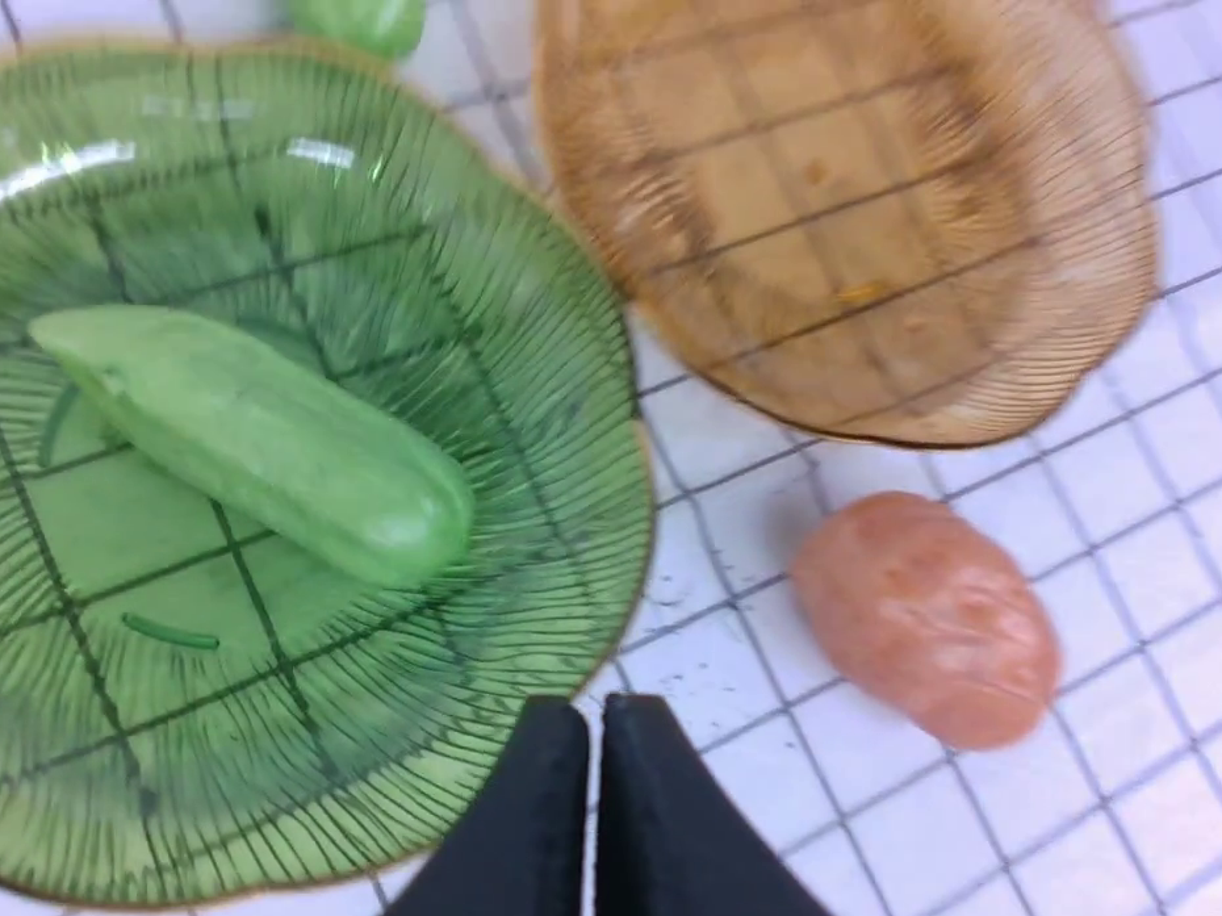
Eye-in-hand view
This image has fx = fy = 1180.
For this image, determine the depth of the orange-brown potato at pixel x=928, y=619. In cm, please. Use a full sentence.
The z-distance from the camera to the orange-brown potato at pixel x=928, y=619 is 35.6 centimeters.
Would the orange-brown potato at pixel x=928, y=619 make it through a 5 centimeters-wide passage?
No
Looking at this picture, how long is the orange-brown potato at pixel x=928, y=619 (cm)? Use a full sentence.
The physical length of the orange-brown potato at pixel x=928, y=619 comes to roughly 9.0 centimeters.
